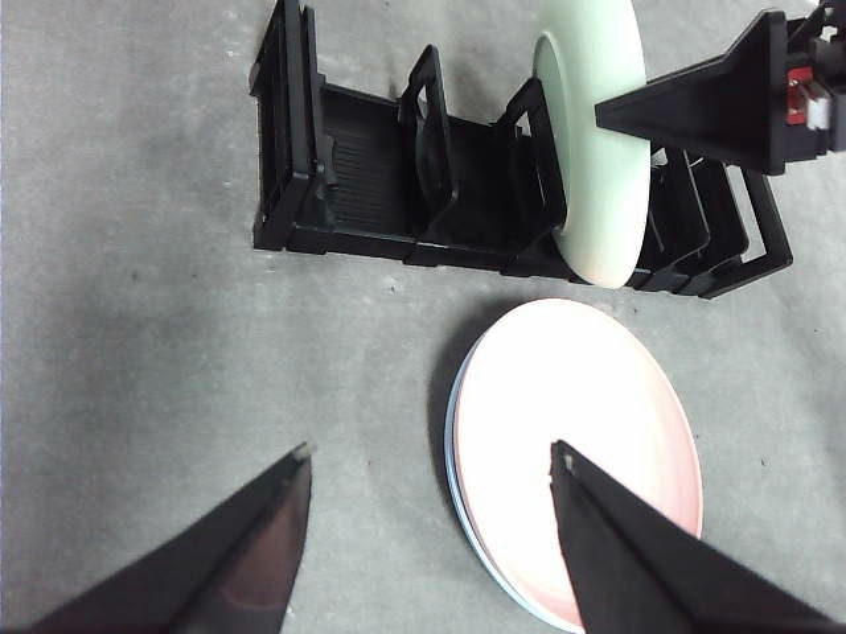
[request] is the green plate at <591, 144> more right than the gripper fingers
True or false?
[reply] True.
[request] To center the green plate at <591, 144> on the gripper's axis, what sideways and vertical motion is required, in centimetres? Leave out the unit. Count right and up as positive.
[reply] (8, 5)
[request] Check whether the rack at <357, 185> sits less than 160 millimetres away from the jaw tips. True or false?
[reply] False.
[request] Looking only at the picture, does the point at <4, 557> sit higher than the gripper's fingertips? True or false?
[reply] False.
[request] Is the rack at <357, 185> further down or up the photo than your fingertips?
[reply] Up.
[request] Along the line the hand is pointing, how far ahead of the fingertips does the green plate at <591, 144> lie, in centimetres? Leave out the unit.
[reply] 21
